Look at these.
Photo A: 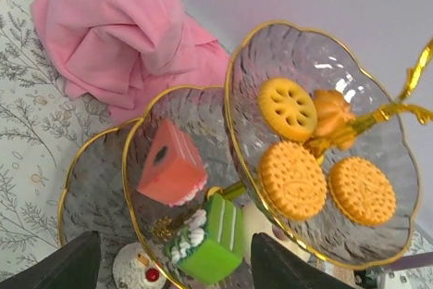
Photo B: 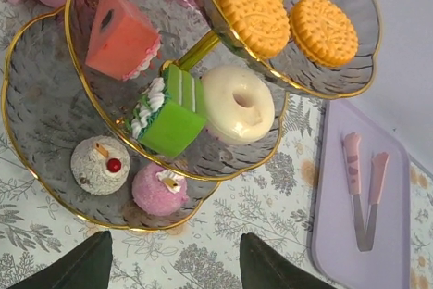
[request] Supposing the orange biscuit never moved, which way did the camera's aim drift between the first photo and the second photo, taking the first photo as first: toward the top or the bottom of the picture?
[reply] the bottom
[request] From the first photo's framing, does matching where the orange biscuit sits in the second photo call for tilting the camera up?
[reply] no
